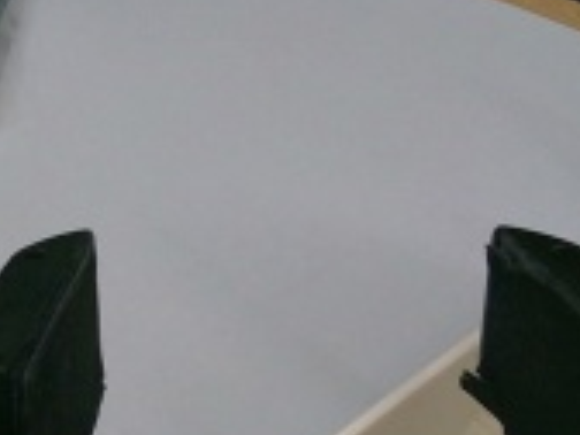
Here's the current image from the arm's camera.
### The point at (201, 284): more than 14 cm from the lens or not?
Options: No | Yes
Yes

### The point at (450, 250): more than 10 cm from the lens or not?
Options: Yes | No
Yes

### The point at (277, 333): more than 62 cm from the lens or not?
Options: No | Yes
No

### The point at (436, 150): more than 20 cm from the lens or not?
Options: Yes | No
Yes

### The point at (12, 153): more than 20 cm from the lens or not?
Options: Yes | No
Yes

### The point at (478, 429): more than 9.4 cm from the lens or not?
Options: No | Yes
Yes

